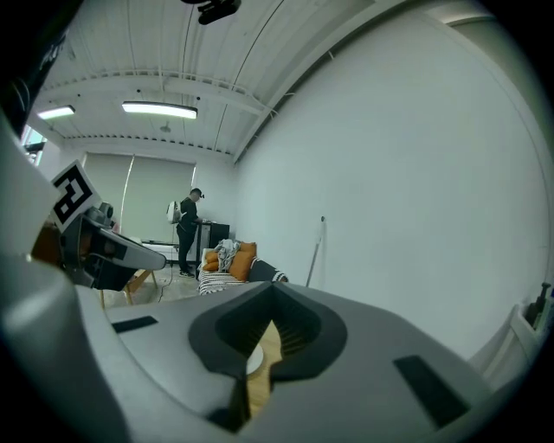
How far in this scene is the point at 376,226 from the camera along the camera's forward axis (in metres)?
0.526

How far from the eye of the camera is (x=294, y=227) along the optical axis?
105.5 cm

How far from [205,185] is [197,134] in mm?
1155

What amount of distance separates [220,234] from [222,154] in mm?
2078

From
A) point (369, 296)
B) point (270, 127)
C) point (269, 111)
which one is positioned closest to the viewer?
point (369, 296)

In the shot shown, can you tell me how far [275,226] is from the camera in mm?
1311

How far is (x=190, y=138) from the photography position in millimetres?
2297

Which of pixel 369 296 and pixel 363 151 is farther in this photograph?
pixel 363 151

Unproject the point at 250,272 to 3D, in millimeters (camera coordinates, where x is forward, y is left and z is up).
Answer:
(1467, 313, -626)

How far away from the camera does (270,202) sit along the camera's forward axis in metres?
1.462

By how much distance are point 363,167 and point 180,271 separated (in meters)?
2.947

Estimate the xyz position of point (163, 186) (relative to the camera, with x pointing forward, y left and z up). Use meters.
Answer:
(2.477, 2.689, 0.790)

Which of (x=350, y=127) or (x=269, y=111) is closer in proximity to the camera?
(x=350, y=127)

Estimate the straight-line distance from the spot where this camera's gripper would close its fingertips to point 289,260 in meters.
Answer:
1.013

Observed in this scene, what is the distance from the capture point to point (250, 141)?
2.437m

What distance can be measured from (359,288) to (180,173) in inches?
148.66

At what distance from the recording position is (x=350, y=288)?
59.7cm

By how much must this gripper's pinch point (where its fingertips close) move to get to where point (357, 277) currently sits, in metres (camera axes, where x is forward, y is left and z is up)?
(0.466, -0.414, -0.237)

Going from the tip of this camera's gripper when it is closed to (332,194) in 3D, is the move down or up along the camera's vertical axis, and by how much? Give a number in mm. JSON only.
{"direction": "up", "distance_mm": 211}

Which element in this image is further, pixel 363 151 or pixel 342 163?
pixel 342 163

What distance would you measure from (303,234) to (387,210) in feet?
1.898

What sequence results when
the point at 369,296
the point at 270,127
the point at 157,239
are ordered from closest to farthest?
the point at 369,296
the point at 270,127
the point at 157,239

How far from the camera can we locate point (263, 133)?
6.274 ft

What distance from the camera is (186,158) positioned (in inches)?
103.17

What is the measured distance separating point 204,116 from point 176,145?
4.553 feet

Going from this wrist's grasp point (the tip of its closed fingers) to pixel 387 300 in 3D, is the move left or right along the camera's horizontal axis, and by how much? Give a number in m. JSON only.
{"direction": "right", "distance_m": 0.496}

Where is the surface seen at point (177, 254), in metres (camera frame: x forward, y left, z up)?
(2.504, 2.242, -0.790)
